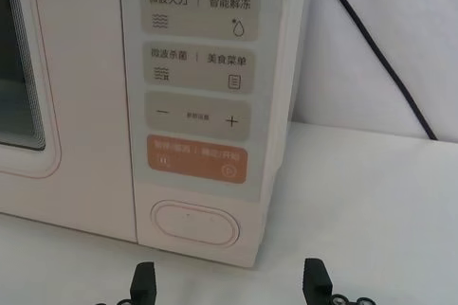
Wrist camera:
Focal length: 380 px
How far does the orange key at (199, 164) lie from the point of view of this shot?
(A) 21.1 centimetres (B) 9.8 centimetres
A
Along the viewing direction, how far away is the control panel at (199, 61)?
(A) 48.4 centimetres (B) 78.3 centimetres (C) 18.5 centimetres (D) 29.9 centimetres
C
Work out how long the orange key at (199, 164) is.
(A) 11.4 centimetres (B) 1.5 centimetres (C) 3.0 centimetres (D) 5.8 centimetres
D
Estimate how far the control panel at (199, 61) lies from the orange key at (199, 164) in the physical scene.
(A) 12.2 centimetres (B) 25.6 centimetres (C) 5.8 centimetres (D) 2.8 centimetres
C
